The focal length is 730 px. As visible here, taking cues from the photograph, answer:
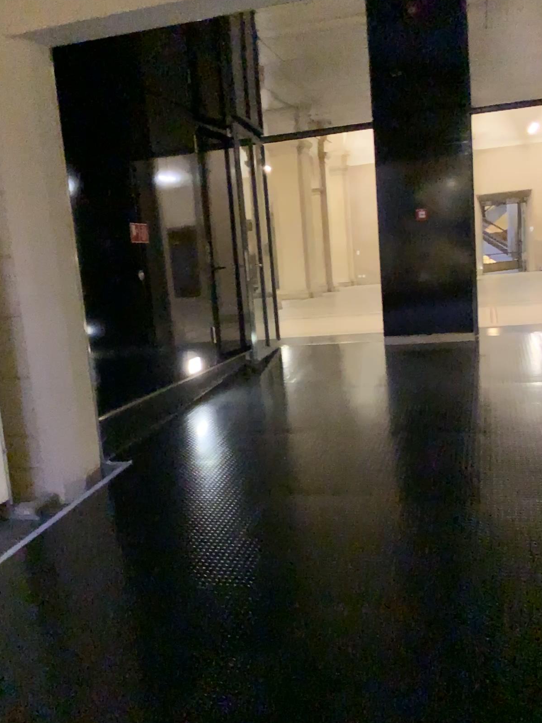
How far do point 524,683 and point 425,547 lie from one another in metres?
1.03

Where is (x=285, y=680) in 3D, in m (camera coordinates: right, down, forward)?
(0.05, 1.09, 2.48)

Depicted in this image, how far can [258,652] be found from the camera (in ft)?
8.83

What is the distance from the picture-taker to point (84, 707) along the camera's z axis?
8.12 ft

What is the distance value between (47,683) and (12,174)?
10.3ft

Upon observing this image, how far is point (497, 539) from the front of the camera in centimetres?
333

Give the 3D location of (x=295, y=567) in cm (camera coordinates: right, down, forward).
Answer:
(11, 94, 330)

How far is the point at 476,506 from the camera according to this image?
366 cm

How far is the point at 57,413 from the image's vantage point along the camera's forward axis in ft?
16.1

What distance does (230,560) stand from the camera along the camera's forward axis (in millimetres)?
3428

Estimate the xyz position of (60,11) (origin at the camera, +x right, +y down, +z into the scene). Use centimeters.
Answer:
(-125, -208, 435)

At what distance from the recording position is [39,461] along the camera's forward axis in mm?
4791

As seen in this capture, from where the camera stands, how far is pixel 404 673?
8.17 ft

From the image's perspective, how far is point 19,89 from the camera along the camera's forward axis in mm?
4550
